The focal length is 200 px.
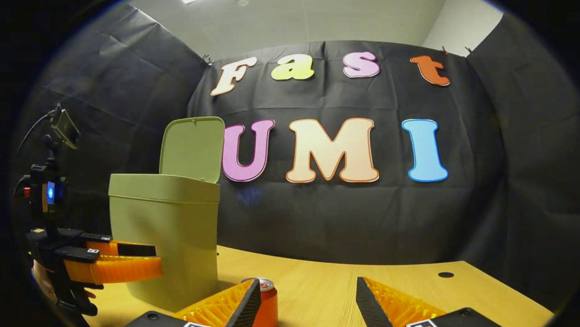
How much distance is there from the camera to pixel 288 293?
1.362 ft

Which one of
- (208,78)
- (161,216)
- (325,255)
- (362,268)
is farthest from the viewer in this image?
(208,78)

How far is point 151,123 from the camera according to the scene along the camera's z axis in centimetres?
85.7

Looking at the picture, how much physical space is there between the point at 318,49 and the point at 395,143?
82.2cm

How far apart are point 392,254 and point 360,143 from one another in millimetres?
519

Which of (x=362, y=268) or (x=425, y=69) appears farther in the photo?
(x=425, y=69)

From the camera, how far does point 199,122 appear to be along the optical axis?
0.479m

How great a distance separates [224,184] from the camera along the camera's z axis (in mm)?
930

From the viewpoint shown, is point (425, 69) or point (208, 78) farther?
point (208, 78)

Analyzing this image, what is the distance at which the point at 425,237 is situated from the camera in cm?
58.0

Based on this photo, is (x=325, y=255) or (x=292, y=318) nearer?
(x=292, y=318)

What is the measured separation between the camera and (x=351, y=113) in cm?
82.5

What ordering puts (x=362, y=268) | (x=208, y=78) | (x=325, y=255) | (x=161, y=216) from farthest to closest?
(x=208, y=78)
(x=325, y=255)
(x=362, y=268)
(x=161, y=216)

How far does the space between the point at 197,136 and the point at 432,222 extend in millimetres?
864

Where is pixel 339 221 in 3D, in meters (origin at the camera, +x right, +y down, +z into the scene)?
(0.190, 0.249, 0.712)

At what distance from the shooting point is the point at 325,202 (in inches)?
29.56

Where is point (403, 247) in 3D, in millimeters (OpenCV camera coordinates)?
(431, 351, 600)

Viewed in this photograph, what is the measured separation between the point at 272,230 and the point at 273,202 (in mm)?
138

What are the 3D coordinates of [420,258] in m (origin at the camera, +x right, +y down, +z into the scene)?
(0.508, 0.403, 0.559)

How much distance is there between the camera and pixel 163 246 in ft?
0.816

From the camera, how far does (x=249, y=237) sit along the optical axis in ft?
2.689

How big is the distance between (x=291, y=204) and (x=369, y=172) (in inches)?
13.64

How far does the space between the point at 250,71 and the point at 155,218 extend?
1.137m
